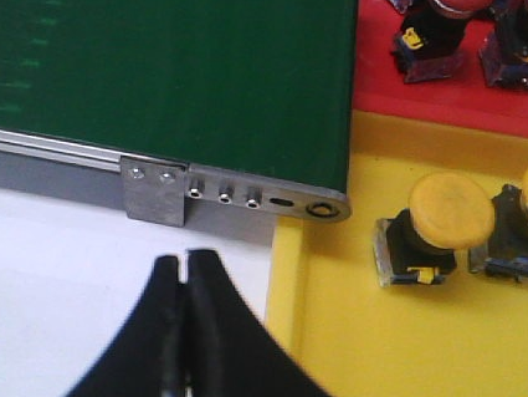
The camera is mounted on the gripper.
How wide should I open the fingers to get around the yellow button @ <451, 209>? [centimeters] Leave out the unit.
3.6
